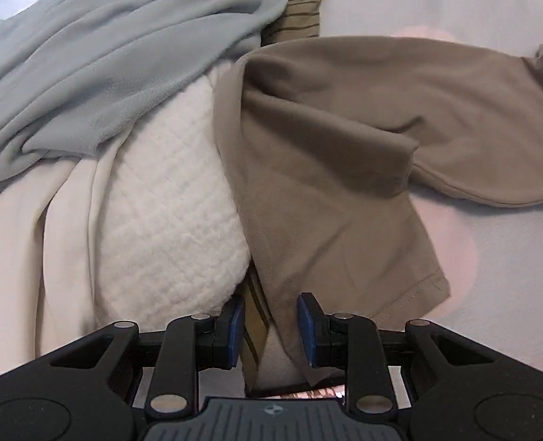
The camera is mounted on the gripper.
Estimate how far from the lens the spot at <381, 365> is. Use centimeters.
7.4 centimeters
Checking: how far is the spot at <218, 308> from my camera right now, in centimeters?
13.2 centimeters
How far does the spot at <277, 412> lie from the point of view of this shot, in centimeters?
5.9 centimeters
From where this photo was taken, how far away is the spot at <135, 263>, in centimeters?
11.9 centimeters
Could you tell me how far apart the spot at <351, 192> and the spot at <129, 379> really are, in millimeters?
135 millimeters
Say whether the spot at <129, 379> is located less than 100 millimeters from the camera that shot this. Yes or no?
yes
